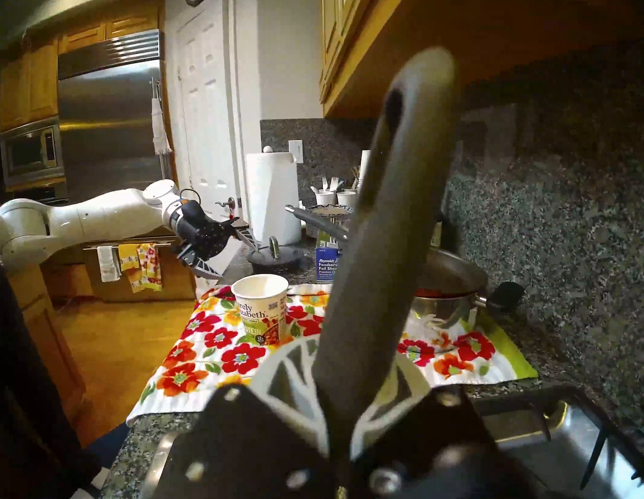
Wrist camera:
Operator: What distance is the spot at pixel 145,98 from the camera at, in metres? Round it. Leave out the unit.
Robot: 2.0
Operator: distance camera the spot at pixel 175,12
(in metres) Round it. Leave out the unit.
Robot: 1.8
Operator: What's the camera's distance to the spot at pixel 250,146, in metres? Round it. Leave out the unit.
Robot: 1.5
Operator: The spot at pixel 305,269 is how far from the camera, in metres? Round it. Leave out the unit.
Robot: 0.8
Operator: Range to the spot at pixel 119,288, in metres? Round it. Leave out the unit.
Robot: 2.4
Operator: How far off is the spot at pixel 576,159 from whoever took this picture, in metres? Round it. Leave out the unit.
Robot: 0.4
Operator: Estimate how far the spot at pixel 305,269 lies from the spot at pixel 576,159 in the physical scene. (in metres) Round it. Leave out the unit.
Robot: 0.6
